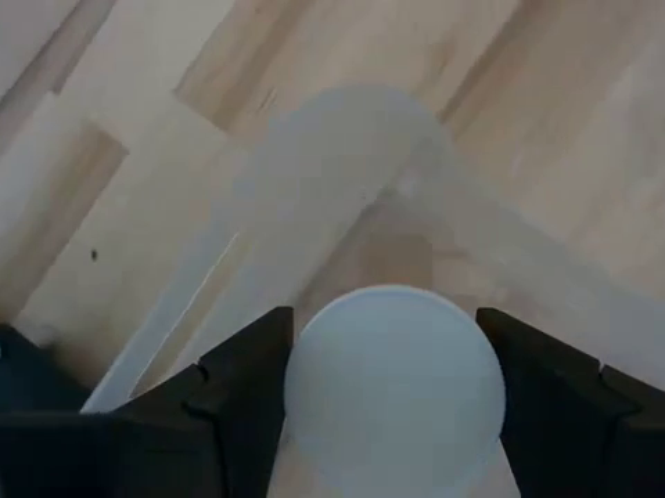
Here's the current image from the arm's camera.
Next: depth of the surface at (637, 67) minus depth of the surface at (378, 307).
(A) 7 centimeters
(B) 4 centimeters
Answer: A
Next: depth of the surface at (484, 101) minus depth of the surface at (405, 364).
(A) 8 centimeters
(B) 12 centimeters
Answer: A
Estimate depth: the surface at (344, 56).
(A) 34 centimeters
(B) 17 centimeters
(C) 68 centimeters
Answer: B
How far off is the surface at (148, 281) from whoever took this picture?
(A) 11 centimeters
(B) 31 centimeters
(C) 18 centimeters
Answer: C
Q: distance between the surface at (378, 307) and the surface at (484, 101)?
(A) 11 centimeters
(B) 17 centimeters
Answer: A
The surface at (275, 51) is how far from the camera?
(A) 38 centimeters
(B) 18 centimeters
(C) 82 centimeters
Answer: B
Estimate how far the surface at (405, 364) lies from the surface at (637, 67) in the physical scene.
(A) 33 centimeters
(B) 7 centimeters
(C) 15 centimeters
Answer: C
